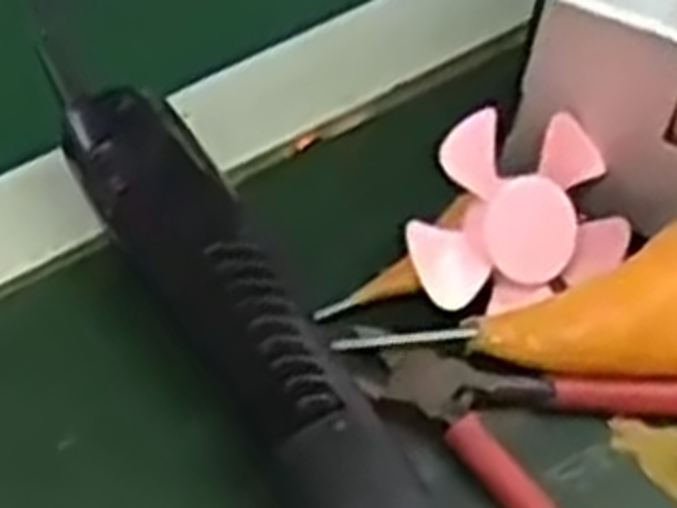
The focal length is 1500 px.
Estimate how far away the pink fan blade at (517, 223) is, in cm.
45.4
